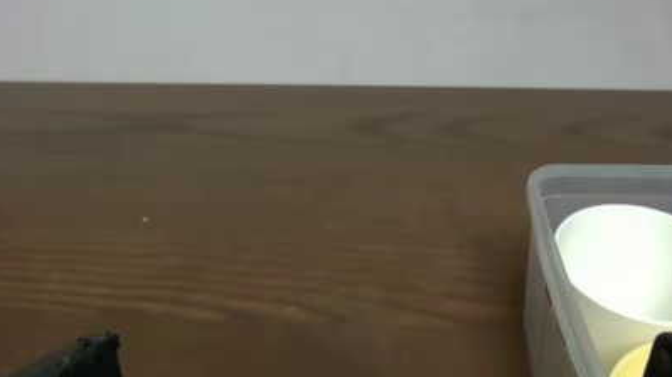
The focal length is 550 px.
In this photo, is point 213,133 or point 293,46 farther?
point 293,46

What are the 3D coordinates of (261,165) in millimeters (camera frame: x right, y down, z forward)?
(-62, -20, 471)

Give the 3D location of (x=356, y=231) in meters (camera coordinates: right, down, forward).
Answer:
(0.015, 0.030, 0.392)

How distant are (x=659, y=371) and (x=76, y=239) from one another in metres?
0.390

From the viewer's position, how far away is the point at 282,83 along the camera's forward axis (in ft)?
2.014

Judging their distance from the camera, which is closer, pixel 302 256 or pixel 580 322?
pixel 580 322

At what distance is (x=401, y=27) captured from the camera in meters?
0.560

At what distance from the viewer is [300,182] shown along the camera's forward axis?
17.66 inches

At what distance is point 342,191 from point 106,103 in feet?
1.003

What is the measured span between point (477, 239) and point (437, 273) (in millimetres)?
46

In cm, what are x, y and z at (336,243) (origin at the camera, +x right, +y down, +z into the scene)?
(0.1, 3.8, 38.2)

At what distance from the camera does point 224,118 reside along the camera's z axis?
0.549 m

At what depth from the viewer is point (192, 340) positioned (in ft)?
1.035

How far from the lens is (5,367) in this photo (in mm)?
307

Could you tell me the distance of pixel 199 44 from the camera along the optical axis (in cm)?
59.9

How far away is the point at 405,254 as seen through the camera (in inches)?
14.51

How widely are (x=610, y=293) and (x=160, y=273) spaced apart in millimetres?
268

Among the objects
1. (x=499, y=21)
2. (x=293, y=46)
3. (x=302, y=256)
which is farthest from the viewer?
(x=293, y=46)

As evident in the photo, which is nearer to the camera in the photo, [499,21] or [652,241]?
[652,241]

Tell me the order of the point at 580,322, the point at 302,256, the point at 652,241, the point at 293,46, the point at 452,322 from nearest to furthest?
the point at 580,322 → the point at 652,241 → the point at 452,322 → the point at 302,256 → the point at 293,46

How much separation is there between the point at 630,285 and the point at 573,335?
7.1cm

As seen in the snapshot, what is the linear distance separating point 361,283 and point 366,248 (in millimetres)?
34

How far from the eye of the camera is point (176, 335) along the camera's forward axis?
0.320 metres
